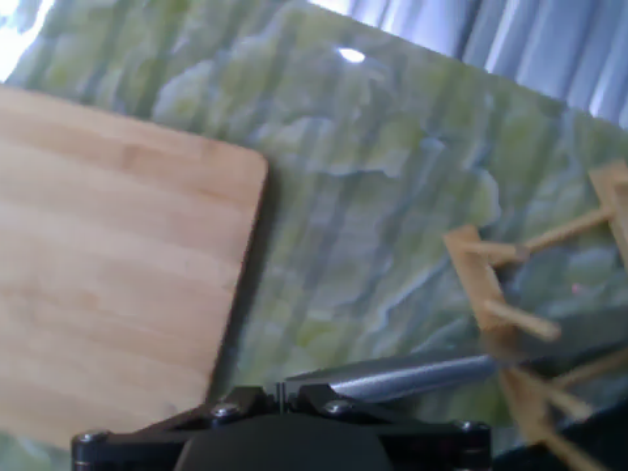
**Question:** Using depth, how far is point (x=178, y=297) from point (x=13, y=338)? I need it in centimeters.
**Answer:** about 8.1cm

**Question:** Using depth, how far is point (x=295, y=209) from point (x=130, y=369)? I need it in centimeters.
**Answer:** about 10.9cm

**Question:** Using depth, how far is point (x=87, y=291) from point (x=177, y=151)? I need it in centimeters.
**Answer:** about 7.9cm

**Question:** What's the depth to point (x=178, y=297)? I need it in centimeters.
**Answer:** about 27.8cm

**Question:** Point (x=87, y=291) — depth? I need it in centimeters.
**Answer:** about 27.8cm

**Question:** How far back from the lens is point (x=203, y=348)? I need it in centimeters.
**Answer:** about 27.9cm

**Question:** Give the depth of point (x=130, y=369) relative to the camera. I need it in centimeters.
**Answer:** about 27.9cm

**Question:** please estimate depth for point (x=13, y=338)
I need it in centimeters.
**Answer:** about 27.9cm

